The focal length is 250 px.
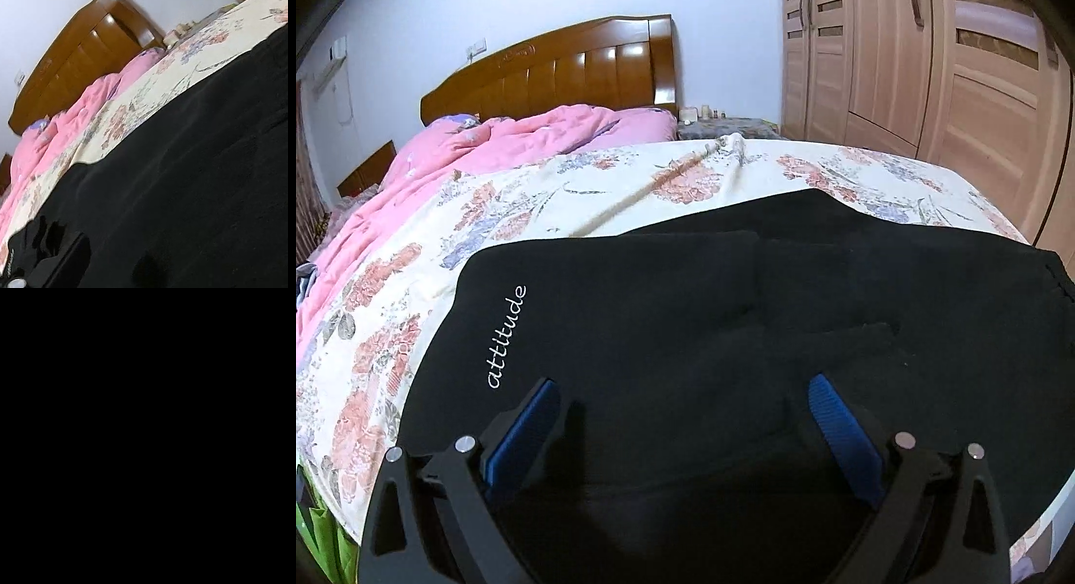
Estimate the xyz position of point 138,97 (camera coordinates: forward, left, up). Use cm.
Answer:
(44.6, 1.2, 8.5)

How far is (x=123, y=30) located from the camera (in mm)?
1622

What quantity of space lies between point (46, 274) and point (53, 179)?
57.9cm

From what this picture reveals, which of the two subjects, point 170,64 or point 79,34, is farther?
point 79,34

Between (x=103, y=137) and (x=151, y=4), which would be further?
(x=151, y=4)

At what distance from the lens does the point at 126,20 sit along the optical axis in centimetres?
162.0

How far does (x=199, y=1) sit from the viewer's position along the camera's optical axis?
1535mm

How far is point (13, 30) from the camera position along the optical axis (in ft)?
6.107

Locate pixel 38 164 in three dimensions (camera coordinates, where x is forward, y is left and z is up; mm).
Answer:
(1450, 668, -116)

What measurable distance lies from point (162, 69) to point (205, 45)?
10.3 centimetres

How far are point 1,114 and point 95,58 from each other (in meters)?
1.515

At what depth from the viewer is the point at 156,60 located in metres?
1.440

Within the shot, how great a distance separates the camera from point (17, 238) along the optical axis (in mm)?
418

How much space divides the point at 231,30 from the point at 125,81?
1090mm

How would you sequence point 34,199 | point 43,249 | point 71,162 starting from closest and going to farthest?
point 43,249 < point 71,162 < point 34,199

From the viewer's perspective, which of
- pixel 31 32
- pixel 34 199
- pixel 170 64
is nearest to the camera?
pixel 170 64

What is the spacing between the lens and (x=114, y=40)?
167.5 centimetres

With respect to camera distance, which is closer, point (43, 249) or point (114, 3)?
point (43, 249)

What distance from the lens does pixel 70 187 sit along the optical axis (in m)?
0.341

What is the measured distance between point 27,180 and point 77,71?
0.939 meters

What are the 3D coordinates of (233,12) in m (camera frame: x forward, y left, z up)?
(0.385, -0.152, 0.248)

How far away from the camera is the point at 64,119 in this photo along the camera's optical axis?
1.691 metres

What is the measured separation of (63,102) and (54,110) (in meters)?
0.153
